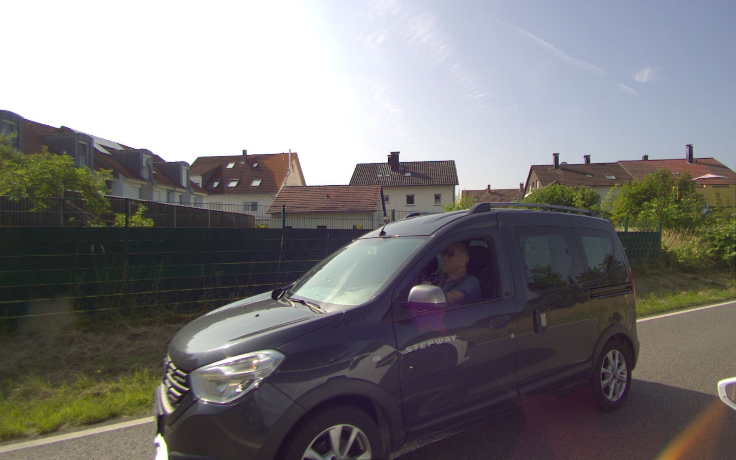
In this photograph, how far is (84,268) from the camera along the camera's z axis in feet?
18.5

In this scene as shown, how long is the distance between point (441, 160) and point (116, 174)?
3517cm

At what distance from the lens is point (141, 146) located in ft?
106

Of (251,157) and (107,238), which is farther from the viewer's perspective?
(251,157)

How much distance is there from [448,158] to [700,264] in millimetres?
35372

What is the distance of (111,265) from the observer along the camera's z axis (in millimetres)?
5781

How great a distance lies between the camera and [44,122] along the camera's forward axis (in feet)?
99.7

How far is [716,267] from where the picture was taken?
620 inches

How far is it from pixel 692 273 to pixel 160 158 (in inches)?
1616

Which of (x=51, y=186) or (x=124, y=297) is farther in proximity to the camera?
(x=51, y=186)

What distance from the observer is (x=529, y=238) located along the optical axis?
3329 millimetres

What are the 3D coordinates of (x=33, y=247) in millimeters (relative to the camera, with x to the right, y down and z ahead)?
(-4755, 195, 5329)

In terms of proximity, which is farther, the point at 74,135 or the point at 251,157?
the point at 251,157

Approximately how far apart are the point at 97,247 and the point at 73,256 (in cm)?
31

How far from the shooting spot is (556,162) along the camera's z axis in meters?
50.9

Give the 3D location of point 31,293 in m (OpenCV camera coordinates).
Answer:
(-4.76, 0.82, 5.28)

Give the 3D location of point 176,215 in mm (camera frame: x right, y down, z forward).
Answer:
(-12031, -1019, 23314)

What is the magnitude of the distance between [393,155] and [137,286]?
44.0 meters

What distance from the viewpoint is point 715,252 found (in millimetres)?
16126

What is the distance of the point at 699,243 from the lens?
16.3 meters

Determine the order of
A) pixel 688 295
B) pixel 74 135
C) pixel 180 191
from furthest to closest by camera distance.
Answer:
pixel 180 191, pixel 74 135, pixel 688 295

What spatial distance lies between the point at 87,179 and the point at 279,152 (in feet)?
150

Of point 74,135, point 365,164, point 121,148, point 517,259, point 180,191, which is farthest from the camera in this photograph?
point 365,164
